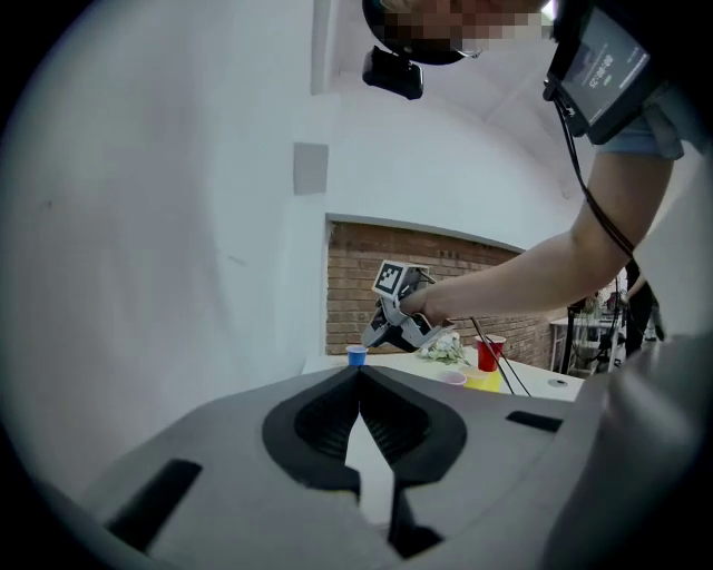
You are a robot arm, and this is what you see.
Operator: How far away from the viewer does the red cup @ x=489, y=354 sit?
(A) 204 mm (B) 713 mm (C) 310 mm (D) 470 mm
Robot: (C) 310 mm
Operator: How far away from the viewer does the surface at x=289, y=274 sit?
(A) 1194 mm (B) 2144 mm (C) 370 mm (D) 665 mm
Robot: (D) 665 mm
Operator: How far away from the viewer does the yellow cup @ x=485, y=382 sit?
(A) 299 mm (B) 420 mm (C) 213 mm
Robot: (A) 299 mm
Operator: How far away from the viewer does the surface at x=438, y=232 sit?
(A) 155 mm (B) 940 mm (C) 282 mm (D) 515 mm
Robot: (B) 940 mm
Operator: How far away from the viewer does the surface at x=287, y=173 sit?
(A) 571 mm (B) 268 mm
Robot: (A) 571 mm
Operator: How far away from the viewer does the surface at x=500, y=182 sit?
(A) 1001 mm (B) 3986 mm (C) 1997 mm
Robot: (A) 1001 mm
